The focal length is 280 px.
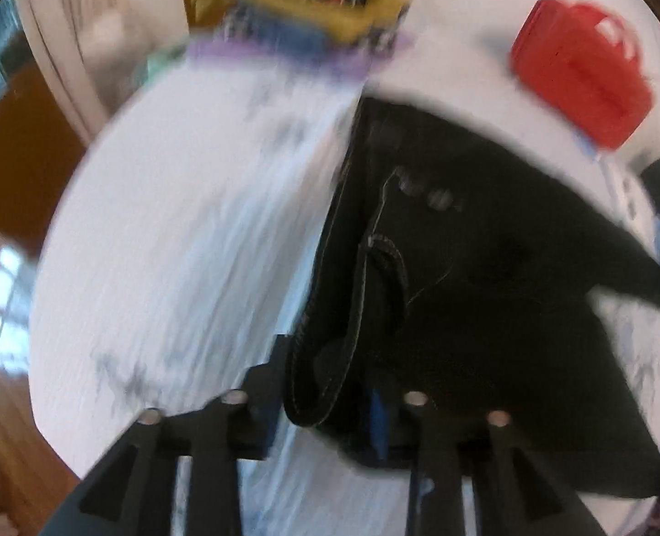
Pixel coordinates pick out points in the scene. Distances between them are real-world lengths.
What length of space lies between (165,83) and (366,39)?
0.857ft

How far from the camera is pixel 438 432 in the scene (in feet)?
0.201

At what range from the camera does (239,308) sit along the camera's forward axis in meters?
0.177

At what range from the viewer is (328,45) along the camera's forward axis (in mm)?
237

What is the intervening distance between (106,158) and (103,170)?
0.019 meters

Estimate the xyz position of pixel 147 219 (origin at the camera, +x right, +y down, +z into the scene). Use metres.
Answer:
(-0.148, -0.040, 0.192)

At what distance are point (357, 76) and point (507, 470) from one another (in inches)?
13.62

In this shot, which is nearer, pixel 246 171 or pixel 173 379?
pixel 173 379

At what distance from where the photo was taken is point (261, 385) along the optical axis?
0.083 metres

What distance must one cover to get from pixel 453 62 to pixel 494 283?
1.313 feet

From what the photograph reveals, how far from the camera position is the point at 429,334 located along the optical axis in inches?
6.43

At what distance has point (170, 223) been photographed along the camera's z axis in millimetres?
193

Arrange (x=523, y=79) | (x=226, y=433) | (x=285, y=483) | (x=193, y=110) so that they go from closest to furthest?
1. (x=226, y=433)
2. (x=285, y=483)
3. (x=193, y=110)
4. (x=523, y=79)

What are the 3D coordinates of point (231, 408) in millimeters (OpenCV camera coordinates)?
(-28, 40, 70)

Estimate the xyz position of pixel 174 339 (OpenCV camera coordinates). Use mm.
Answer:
(-104, 48, 164)

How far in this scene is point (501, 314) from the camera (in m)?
0.167

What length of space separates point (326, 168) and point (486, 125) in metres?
0.229

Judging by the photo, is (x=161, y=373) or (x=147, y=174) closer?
(x=161, y=373)

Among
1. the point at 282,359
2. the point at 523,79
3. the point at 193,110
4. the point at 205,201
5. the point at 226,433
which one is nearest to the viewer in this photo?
the point at 226,433

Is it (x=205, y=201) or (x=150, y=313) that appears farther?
(x=205, y=201)

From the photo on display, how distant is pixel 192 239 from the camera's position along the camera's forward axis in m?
0.190

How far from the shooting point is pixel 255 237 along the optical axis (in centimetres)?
19.6
